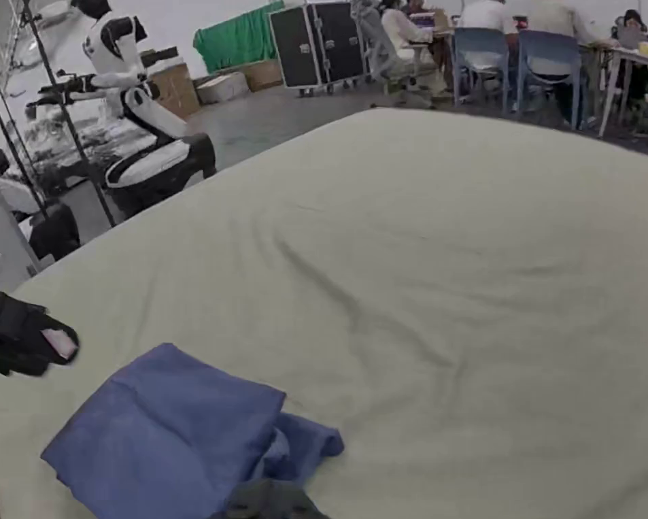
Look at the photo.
[request] Depth estimate for the spot at <18, 75>, please.
a. 9.6 m
b. 6.1 m
[reply] b. 6.1 m
[request] Depth estimate for the spot at <245, 103>, please.
a. 8.9 m
b. 12.9 m
c. 6.2 m
d. 18.5 m
[reply] c. 6.2 m
[request] Depth estimate for the spot at <461, 169>, please.
a. 0.8 m
b. 0.3 m
c. 0.6 m
d. 0.4 m
[reply] a. 0.8 m
